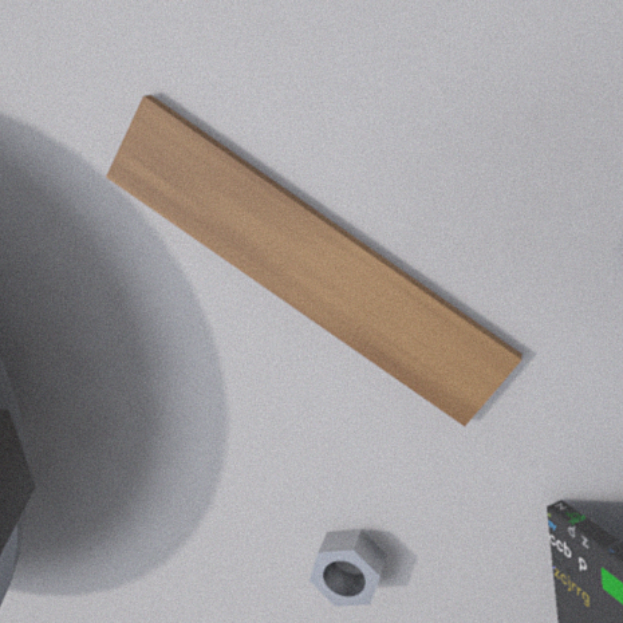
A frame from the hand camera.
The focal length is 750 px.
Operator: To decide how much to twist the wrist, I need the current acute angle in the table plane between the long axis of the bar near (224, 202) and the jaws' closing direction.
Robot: Around 34°
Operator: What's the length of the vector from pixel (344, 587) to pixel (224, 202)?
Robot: Around 0.118 metres
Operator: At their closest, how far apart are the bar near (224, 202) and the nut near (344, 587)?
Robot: Around 0.050 metres
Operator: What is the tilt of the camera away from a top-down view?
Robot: Around 27°
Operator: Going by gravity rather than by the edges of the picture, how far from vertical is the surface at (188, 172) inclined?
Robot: Around 90°
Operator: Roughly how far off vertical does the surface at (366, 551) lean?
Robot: Around 1°
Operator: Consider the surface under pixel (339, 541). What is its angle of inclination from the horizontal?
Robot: Around 90°
